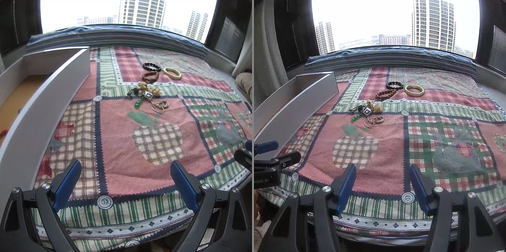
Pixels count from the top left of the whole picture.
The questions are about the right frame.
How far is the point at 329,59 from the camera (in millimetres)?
652

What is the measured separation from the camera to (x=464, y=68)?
549mm

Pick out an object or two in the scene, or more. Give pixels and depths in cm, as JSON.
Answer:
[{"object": "quilt", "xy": [422, 135], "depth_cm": 27.7}]

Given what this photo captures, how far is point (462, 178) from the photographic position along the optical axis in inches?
7.39

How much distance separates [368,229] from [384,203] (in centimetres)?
5.7

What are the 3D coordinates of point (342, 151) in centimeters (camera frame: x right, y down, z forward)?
(-8.9, 6.0, 26.6)

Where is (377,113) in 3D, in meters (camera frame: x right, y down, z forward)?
(-0.007, -0.039, 0.359)

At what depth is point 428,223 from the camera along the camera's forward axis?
136 mm

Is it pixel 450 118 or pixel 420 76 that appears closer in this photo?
pixel 450 118

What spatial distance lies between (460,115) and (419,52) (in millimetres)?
469

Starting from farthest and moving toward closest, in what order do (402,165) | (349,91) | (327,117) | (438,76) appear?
(438,76)
(349,91)
(327,117)
(402,165)

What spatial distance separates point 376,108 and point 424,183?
293 mm

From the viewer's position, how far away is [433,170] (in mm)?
215

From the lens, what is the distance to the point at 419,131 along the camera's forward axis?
29.2cm

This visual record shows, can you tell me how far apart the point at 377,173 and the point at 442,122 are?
227 millimetres

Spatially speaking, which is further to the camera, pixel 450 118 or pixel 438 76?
pixel 438 76

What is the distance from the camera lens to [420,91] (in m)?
0.447

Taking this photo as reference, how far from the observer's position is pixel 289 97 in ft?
1.658
